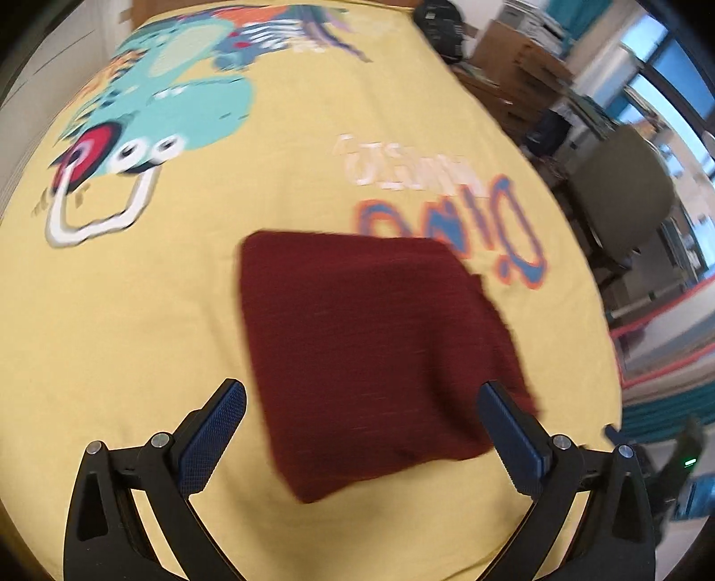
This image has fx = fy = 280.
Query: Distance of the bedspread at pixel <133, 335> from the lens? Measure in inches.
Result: Approx. 9in
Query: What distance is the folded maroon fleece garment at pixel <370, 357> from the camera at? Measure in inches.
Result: Approx. 8in
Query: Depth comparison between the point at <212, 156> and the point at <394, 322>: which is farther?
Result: The point at <212, 156>
